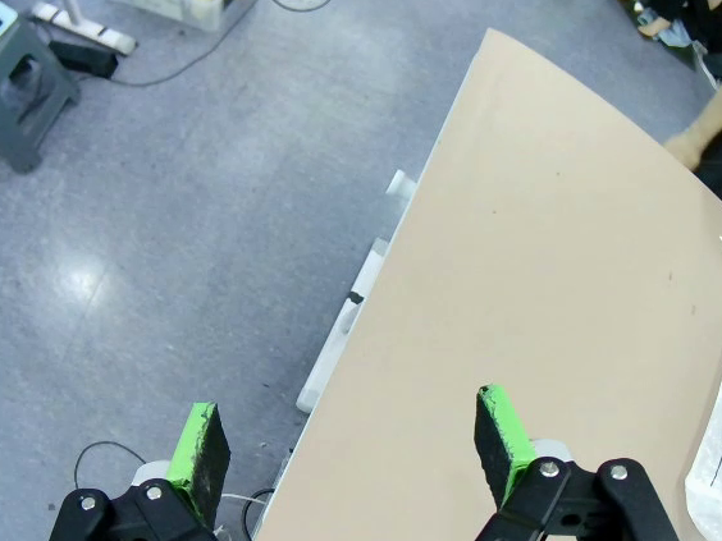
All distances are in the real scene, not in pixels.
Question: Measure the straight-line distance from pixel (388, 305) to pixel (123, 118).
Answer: roughly 4.5 ft

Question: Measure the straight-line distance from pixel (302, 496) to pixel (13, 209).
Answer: roughly 4.8 ft

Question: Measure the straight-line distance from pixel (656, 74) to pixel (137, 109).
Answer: roughly 7.9 ft

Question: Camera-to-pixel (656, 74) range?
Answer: roughly 6.3 ft

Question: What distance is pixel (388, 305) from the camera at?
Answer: roughly 1.3 ft

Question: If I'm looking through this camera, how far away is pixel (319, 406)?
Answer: roughly 1.2 ft

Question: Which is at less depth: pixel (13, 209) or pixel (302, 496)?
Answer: pixel (302, 496)

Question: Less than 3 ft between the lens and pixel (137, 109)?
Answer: nope

